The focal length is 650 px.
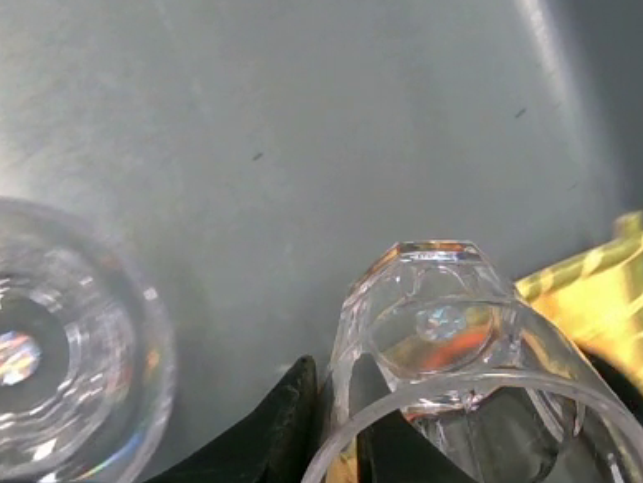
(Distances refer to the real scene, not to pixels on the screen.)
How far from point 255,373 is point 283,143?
0.077m

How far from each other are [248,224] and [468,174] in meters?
0.091

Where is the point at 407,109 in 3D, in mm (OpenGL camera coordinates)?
(32, 48, -243)

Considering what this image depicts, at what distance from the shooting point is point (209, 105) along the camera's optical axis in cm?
21.3

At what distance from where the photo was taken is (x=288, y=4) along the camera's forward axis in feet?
0.749

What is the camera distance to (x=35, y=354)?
0.604 ft

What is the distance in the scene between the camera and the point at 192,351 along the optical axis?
201 mm

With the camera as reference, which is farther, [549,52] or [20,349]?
[549,52]

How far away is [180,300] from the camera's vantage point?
0.662ft

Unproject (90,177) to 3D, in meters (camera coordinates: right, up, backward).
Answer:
(-0.068, 0.018, -0.196)

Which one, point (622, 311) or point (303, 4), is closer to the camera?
point (303, 4)

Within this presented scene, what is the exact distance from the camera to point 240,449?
0.298 ft

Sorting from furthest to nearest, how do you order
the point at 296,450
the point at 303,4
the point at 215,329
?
the point at 303,4
the point at 215,329
the point at 296,450

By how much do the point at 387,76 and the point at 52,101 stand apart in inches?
4.47

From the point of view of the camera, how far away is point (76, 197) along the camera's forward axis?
0.194 meters

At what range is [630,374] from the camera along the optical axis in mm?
251

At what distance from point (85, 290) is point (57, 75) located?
0.063 metres

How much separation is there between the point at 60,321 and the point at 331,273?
86 millimetres

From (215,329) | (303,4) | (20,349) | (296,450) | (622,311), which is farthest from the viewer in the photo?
(622,311)

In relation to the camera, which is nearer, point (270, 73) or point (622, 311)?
point (270, 73)

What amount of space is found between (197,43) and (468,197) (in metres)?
0.112

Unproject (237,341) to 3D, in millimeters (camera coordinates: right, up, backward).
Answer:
(-27, -32, -207)

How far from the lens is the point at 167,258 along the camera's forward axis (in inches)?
7.96
